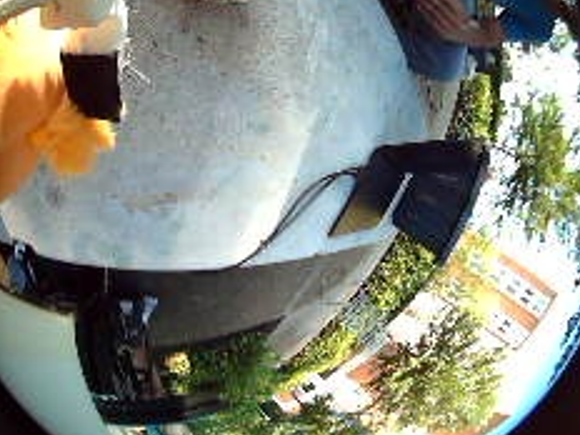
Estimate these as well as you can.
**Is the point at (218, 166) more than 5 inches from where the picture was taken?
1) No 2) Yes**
2

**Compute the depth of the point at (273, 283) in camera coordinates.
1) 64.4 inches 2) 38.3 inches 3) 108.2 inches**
1

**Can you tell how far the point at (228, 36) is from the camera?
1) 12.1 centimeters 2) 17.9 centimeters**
1

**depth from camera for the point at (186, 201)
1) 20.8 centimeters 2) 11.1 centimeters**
1

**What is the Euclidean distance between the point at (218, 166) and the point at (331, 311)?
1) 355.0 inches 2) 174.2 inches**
2

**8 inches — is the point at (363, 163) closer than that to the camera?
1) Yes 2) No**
2

